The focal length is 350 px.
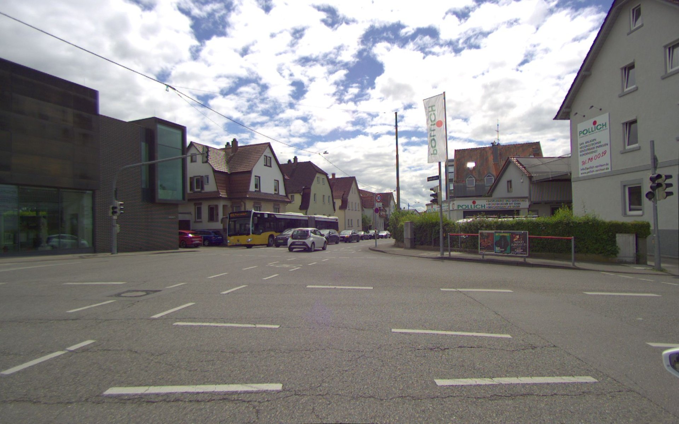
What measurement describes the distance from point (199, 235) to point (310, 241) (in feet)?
48.8

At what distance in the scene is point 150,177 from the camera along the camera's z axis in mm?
26012

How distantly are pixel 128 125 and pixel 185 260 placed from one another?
54.5 ft

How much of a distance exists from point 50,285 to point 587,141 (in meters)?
24.7

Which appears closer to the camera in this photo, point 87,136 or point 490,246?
point 490,246

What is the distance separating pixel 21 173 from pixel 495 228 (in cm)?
2383

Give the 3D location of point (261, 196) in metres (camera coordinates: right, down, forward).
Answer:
(-8.72, -1.89, 37.76)

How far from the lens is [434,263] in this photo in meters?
12.9

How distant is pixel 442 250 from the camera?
56.0 feet

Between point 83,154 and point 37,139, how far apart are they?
8.07 feet

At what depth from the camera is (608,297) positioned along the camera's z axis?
6.63m

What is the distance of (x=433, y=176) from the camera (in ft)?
54.9

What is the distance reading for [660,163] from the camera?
623 inches

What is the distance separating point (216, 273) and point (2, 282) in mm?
4711

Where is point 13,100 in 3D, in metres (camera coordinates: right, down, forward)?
(-17.15, -5.71, 18.21)

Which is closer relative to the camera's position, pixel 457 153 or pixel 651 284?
pixel 651 284

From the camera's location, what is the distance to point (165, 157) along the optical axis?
21085 mm

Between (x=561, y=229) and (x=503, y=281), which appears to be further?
(x=561, y=229)

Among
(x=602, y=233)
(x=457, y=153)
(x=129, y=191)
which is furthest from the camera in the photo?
(x=457, y=153)

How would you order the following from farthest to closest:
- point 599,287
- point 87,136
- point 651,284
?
1. point 87,136
2. point 651,284
3. point 599,287

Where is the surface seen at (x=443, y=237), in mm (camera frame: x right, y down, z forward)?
(5317, 1189, 18325)

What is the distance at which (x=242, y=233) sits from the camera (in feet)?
89.7

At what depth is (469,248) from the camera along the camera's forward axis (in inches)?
655
